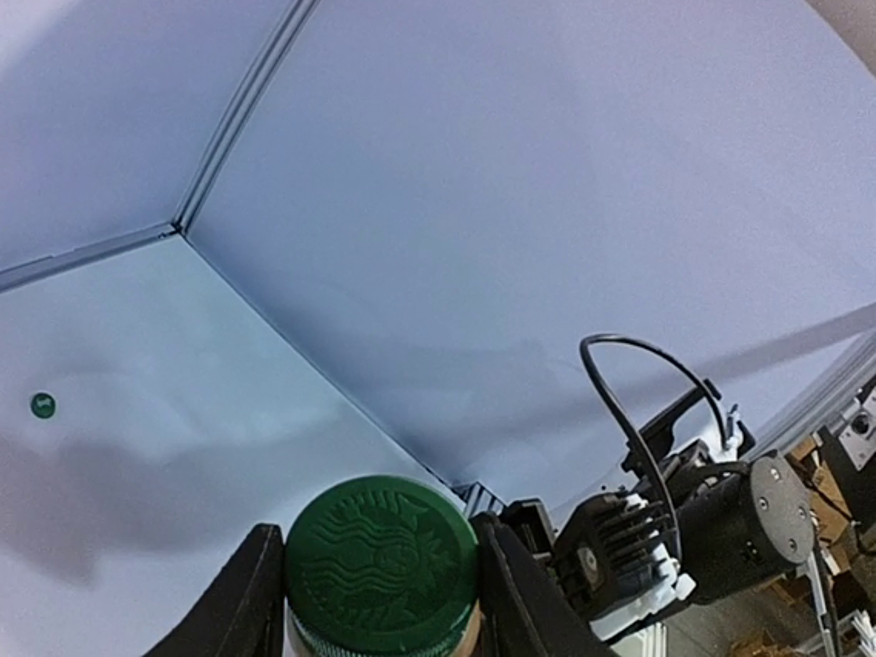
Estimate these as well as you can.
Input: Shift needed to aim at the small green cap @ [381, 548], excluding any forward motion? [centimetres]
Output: left 0.0 centimetres, then up 0.5 centimetres
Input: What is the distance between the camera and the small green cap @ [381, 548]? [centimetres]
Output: 8.7 centimetres
